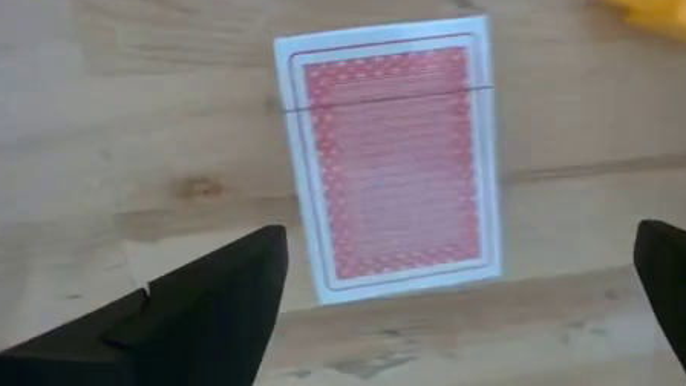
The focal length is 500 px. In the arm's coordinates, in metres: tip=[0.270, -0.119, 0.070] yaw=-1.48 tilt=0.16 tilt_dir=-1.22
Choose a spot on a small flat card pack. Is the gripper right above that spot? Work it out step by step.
Small flat card pack: at (392, 155)
Going straight down, the gripper lands at: (409, 140)
Error right in the picture ≈ -0.007 m
Error up in the picture ≈ -0.005 m
Picture right, in the arm's axes = (cos(yaw), sin(yaw)) = (cos(-1.48), sin(-1.48)) = (0.091, -0.996)
Picture up, in the arm's axes = (-sin(yaw), cos(yaw)) = (0.996, 0.091)
Move = error right × picture right + error up × picture up = -0.007 × (0.091, -0.996) + (-0.005) × (0.996, 0.091) = (-0.006, 0.007) m
Goal = tip + move = (0.270, -0.119) + (-0.006, 0.007) = (0.264, -0.112) m
Length of the move = √((-0.006)² + 0.007²) = 0.009 m
Lined up (within 0.02 m)? 0.009 < 0.02, so yes
